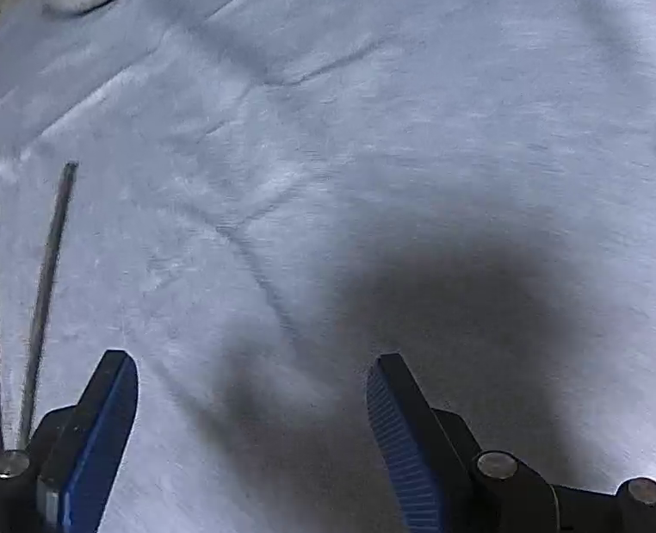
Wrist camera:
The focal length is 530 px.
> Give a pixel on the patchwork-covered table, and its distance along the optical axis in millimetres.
no patchwork-covered table in this image
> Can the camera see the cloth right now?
yes
